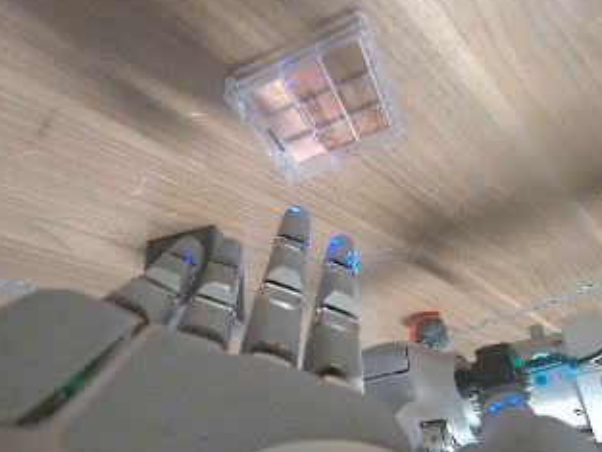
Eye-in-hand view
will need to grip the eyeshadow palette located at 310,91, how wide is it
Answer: About 2.7 inches
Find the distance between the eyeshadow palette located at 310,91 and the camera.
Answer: About 8.2 inches
